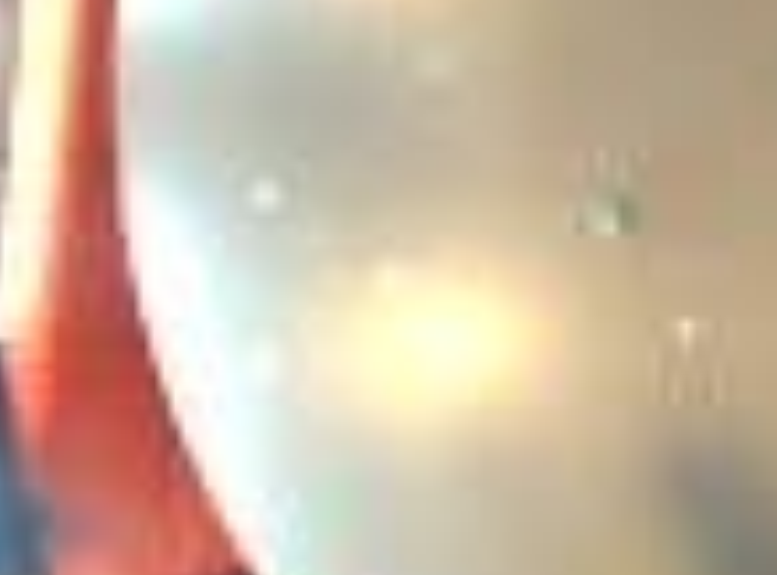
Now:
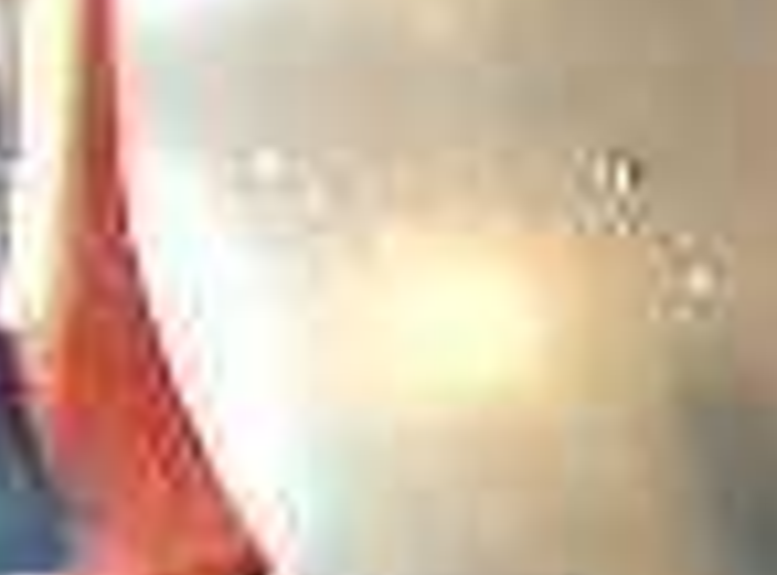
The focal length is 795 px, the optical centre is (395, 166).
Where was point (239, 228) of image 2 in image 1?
[235, 258]
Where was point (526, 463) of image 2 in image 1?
[515, 493]
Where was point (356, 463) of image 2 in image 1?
[348, 489]
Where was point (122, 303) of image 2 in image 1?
[111, 318]
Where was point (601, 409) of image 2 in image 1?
[588, 443]
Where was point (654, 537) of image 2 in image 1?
[638, 567]
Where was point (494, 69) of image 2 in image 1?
[491, 110]
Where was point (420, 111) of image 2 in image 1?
[417, 148]
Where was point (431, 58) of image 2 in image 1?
[428, 96]
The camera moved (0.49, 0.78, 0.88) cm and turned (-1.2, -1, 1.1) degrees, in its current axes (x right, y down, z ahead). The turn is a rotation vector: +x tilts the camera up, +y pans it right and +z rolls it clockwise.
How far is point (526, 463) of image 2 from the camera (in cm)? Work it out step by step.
Match in image 1: (515, 493)
Lens distortion: too large to triangulate
Depth ~ 28.8 cm
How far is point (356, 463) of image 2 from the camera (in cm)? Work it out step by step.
Match in image 1: (348, 489)
Lens distortion: too large to triangulate
Depth ~ 35.8 cm
